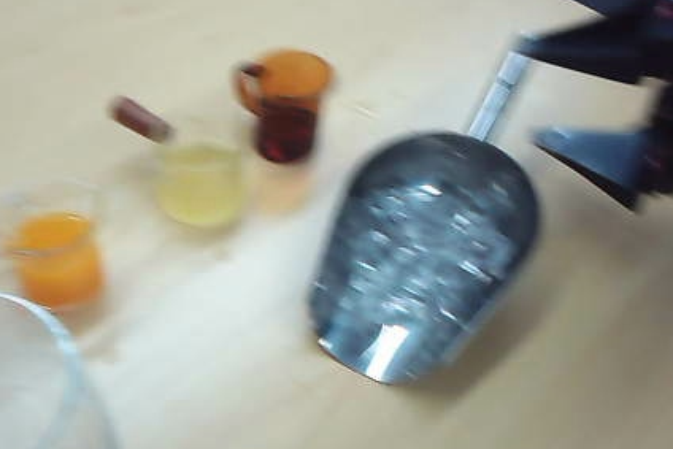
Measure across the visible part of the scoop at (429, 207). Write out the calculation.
Physical size ≈ 11.7 cm
Edges: (362, 165), (521, 265)
Apparent size = √((521 − 362)² + (265 − 165)²) = 188 px
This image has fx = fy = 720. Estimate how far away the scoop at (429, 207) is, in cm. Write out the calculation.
Distance from the camera = focal length × physical size ÷ apparent size = 720 × 11.7 ÷ 188 = 44.8 cm
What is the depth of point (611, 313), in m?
0.459
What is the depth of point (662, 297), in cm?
47.1
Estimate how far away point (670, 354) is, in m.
0.442
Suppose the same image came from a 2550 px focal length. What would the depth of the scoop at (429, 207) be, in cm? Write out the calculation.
Distance from the camera = focal length × physical size ÷ apparent size = 2550 × 11.7 ÷ 188 = 158.7 cm
